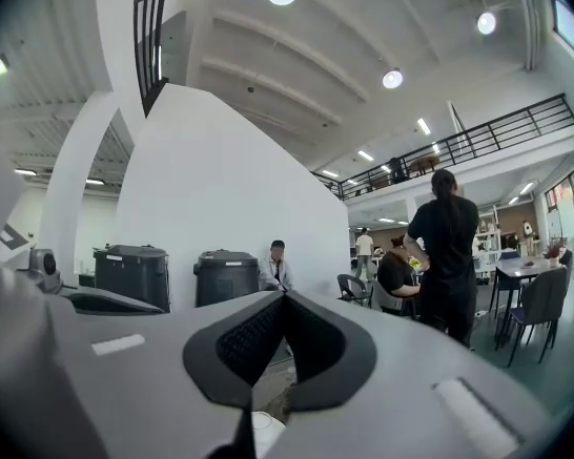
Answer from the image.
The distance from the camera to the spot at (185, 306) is 156 cm.
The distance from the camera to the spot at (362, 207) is 487 cm.
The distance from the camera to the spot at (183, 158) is 169 cm.
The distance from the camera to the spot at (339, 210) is 317 cm.
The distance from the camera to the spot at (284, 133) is 600 cm.
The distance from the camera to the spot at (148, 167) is 146 cm.
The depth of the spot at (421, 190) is 332 cm.
